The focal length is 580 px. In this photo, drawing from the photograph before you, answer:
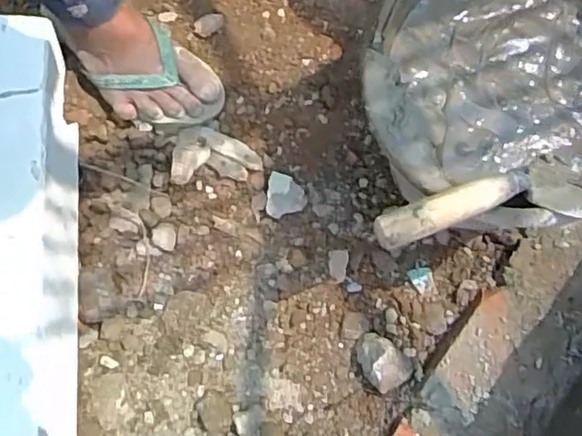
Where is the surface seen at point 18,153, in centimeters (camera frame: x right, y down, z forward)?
(-27.7, -6.6, 59.3)

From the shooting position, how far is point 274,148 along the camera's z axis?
29.23 inches

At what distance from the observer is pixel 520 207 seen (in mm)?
512

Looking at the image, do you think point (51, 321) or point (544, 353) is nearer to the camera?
point (51, 321)

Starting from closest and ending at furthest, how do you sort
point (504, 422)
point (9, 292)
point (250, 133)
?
point (9, 292), point (504, 422), point (250, 133)

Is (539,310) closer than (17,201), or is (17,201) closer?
(17,201)

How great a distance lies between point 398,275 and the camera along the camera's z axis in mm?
721

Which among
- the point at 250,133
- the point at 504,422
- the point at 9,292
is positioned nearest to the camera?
the point at 9,292

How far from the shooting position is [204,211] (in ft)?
2.354

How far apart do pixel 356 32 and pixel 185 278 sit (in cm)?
39.5

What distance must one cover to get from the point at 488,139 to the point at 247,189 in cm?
29.3

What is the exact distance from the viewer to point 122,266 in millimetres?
698

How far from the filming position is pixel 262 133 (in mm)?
747

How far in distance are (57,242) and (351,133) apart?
0.381 metres

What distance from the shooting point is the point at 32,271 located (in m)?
0.554

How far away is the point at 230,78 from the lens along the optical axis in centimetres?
75.6

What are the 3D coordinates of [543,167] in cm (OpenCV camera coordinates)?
(23.0, -4.6, 52.9)

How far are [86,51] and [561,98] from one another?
54.6 cm

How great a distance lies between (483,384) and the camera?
656 mm

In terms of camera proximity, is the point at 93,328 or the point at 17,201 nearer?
the point at 17,201

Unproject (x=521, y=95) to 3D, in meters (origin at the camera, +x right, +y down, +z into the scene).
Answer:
(0.234, -0.125, 0.591)

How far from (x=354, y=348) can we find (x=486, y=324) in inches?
6.15

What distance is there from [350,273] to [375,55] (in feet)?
0.917
